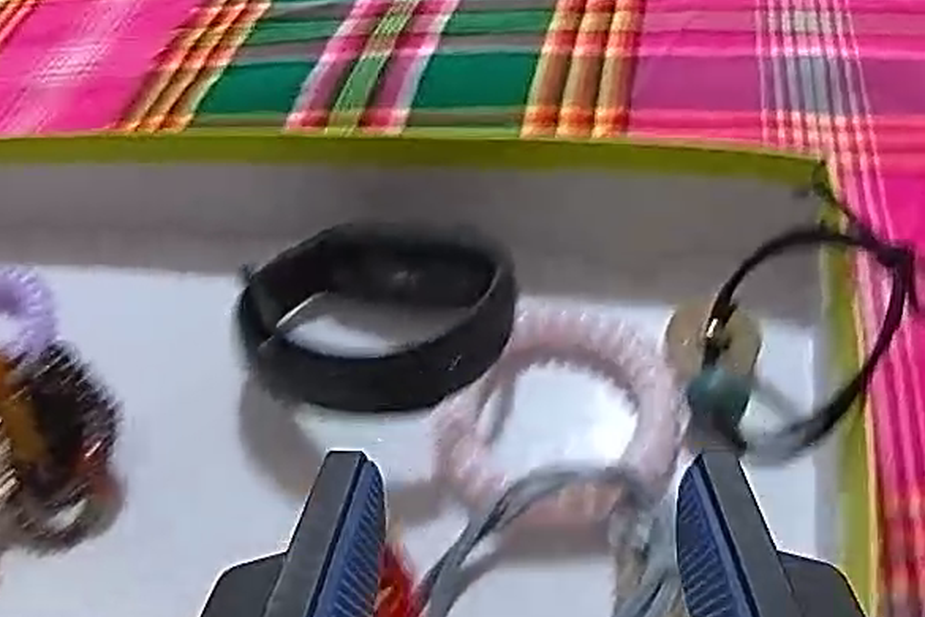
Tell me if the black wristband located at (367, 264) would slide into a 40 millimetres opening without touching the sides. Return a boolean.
false

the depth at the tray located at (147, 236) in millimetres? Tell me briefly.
From where the picture was taken, the tray located at (147, 236) is about 263 millimetres away.

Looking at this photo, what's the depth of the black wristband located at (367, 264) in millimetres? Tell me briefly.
The z-distance from the camera to the black wristband located at (367, 264) is 228 millimetres.

